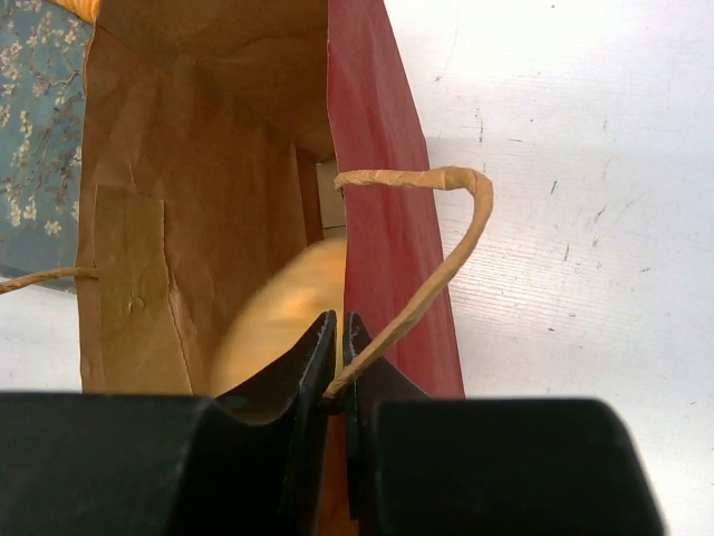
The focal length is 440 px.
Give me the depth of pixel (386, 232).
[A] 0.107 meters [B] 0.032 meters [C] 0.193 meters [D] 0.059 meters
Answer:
[C]
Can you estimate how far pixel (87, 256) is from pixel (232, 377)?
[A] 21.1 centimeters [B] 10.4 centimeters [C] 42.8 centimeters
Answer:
[B]
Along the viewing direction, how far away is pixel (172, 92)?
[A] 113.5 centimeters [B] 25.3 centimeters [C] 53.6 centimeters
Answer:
[B]
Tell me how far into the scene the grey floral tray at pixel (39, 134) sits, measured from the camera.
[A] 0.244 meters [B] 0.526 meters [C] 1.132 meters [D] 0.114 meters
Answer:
[B]
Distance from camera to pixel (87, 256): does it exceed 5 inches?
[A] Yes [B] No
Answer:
[A]
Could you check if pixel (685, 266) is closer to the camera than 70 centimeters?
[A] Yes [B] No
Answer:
[A]
